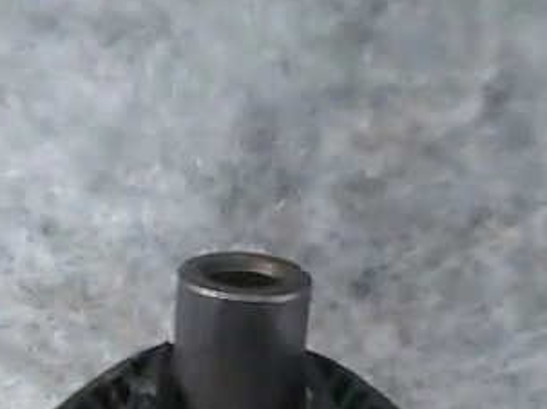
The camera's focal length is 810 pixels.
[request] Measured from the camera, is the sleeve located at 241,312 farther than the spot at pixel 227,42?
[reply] no
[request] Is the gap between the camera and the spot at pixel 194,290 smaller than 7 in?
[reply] yes
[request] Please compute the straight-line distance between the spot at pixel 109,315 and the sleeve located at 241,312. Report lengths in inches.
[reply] The actual distance between the spot at pixel 109,315 and the sleeve located at 241,312 is close to 1.5 in.
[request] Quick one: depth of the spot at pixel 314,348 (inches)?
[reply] Judging by eye, the spot at pixel 314,348 is 5.5 in from the camera.
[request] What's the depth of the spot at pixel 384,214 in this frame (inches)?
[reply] Looking through the camera, the spot at pixel 384,214 is about 5.3 in away.
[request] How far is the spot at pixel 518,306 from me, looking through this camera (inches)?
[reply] The range from the camera to the spot at pixel 518,306 is 5.4 in.
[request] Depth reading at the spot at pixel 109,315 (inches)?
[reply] In camera coordinates, the spot at pixel 109,315 has a depth of 5.5 in.
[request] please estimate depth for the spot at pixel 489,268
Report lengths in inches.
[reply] In this image, the depth of the spot at pixel 489,268 is roughly 5.4 in.
